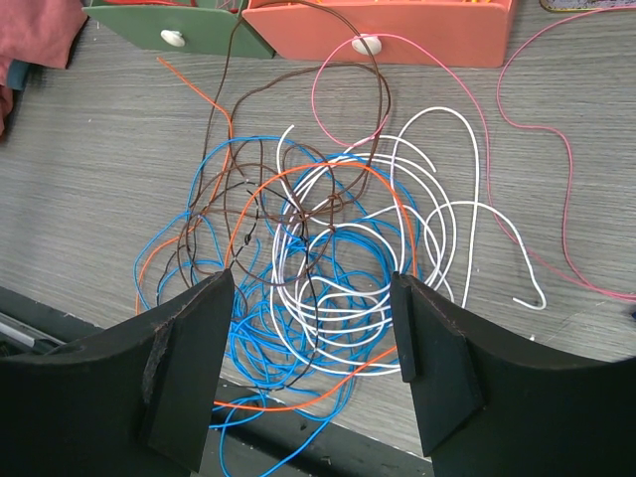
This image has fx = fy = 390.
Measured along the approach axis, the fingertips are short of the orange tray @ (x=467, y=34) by 17.2 cm.
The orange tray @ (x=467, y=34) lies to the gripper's right.
